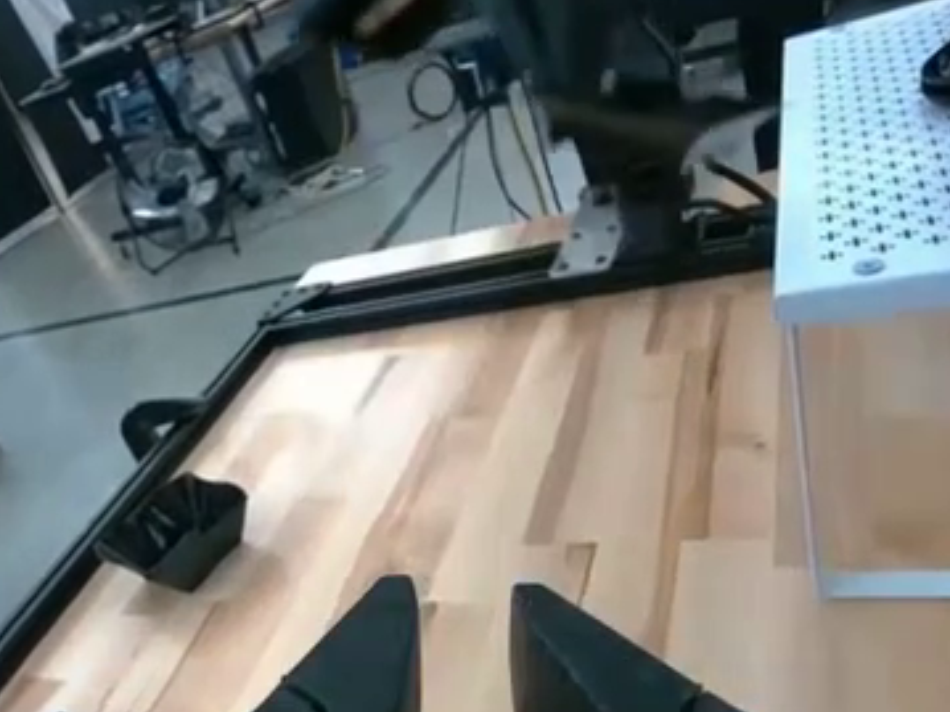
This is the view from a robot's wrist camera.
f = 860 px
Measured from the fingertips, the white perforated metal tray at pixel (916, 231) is 28.0 cm away.
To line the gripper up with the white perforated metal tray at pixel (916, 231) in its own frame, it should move 17.6 cm to the right and 3.1 cm up.
